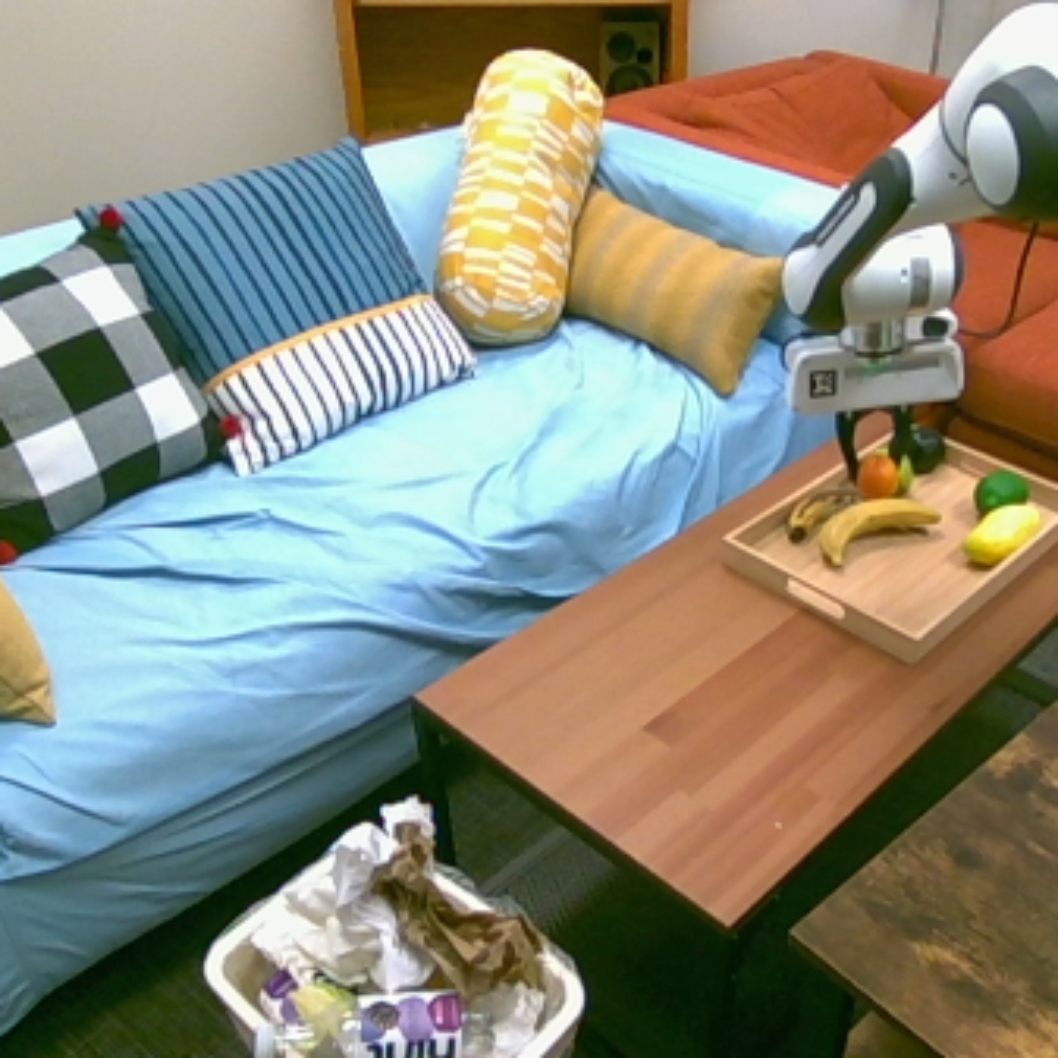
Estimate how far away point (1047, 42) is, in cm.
90.2
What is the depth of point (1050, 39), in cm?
90.1
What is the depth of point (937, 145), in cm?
102.4
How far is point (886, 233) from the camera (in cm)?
109.5
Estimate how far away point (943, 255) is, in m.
1.217
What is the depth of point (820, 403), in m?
1.392
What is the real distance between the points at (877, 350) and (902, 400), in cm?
7.5
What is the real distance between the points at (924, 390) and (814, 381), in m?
0.127
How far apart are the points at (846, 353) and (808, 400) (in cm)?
6.6
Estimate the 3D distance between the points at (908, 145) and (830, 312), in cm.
19.7
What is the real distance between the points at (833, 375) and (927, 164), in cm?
37.0
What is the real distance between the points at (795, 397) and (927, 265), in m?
0.230
